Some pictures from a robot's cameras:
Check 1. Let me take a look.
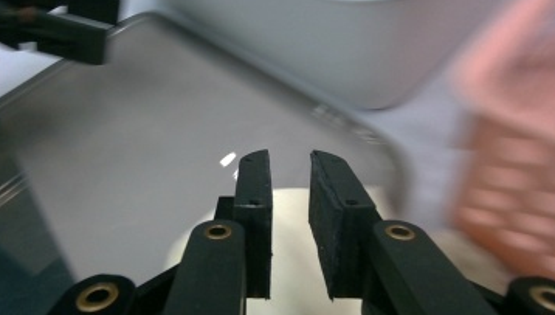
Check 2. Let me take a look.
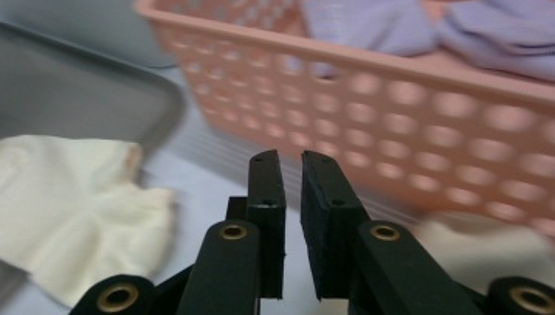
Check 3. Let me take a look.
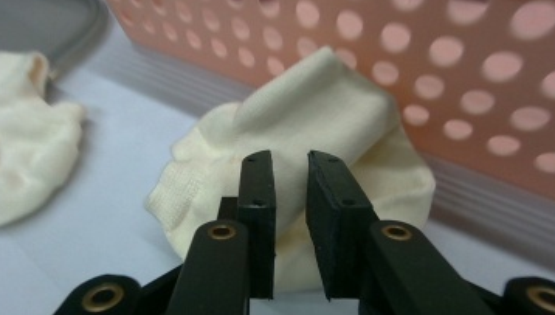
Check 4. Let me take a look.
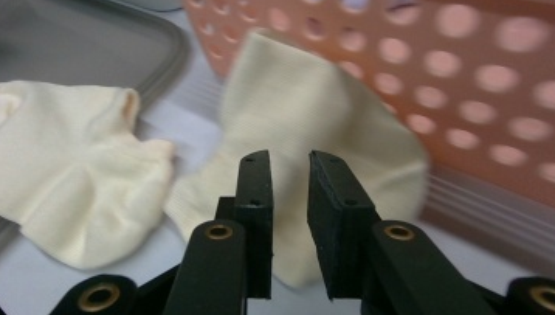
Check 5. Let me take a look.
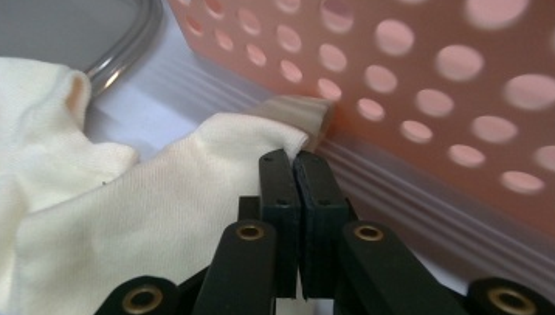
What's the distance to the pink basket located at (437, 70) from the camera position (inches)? The range from the camera to the pink basket located at (437, 70) is 3.1 in.
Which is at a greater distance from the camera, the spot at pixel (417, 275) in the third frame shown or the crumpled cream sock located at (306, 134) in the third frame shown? Between the spot at pixel (417, 275) in the third frame shown and the crumpled cream sock located at (306, 134) in the third frame shown, the greater distance from the camera belongs to the crumpled cream sock located at (306, 134) in the third frame shown.
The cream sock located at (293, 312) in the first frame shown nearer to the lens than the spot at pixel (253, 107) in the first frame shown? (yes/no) Yes.
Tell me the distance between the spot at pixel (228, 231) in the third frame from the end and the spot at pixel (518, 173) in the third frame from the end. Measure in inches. The Euclidean distance from the spot at pixel (228, 231) in the third frame from the end to the spot at pixel (518, 173) in the third frame from the end measures 4.4 in.
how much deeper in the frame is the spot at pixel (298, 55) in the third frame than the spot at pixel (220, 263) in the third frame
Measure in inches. The extra depth of the spot at pixel (298, 55) in the third frame over the spot at pixel (220, 263) in the third frame is 2.8 in.
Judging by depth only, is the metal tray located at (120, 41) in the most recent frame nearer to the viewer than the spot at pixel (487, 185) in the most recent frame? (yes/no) No.
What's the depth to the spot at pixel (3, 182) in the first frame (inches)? The distance from the camera to the spot at pixel (3, 182) in the first frame is 8.8 in.
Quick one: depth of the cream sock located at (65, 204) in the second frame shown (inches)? Looking through the camera, the cream sock located at (65, 204) in the second frame shown is about 6.7 in away.
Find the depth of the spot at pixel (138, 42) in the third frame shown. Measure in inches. The camera is separated from the spot at pixel (138, 42) in the third frame shown by 7.4 in.
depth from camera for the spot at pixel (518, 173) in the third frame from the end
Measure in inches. The distance between the lens and the spot at pixel (518, 173) in the third frame from the end is 4.9 in.
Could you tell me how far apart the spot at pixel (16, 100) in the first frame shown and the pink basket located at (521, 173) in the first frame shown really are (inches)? As the crow flies, the spot at pixel (16, 100) in the first frame shown to the pink basket located at (521, 173) in the first frame shown is 14.1 in.
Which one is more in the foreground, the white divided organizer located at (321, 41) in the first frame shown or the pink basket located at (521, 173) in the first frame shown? Of the white divided organizer located at (321, 41) in the first frame shown and the pink basket located at (521, 173) in the first frame shown, the lower depth value goes to the pink basket.
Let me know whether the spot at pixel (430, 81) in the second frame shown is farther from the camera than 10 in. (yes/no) No.
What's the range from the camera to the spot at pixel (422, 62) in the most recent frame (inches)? Measured from the camera, the spot at pixel (422, 62) in the most recent frame is 3.2 in away.
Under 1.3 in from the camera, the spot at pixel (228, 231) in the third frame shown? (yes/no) No.
